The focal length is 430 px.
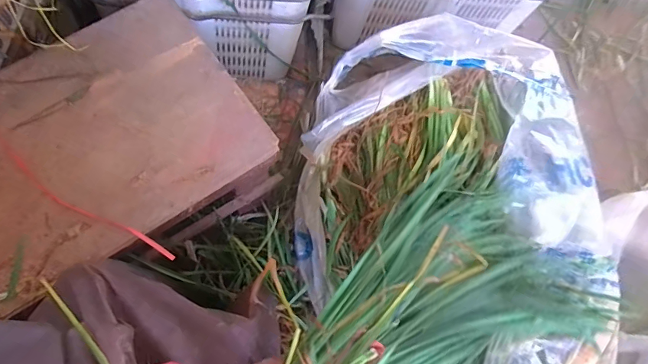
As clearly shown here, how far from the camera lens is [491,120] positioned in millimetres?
685

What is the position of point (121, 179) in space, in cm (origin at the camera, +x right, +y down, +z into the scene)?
(-26.2, -0.3, 52.7)

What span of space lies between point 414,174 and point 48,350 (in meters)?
0.506

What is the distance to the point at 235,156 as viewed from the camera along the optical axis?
1.881ft

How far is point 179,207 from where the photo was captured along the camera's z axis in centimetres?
53.2

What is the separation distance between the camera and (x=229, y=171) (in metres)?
0.566

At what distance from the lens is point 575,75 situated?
3.837 ft

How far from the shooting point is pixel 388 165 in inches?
26.03

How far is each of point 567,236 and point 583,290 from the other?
7.1 centimetres

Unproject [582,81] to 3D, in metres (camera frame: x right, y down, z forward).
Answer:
(0.622, -0.246, 1.174)

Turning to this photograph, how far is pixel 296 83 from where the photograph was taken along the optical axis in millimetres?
1003

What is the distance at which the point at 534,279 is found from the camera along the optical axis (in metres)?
0.598

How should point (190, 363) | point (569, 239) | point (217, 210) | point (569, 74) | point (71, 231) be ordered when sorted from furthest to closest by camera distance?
point (569, 74)
point (217, 210)
point (569, 239)
point (71, 231)
point (190, 363)

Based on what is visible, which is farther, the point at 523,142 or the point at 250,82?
the point at 250,82

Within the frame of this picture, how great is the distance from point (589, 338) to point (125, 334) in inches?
22.82

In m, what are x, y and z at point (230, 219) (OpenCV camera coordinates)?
(-0.175, 0.070, 0.784)

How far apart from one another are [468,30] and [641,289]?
21.86 inches

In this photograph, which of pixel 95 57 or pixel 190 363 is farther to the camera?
pixel 95 57

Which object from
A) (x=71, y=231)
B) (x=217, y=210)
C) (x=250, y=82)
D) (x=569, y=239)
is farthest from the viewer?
(x=250, y=82)

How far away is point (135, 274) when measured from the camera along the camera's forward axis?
1.556 ft

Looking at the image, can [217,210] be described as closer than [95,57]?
No

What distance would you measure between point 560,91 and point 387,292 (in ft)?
1.481

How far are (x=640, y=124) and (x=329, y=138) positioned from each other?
87.9 centimetres
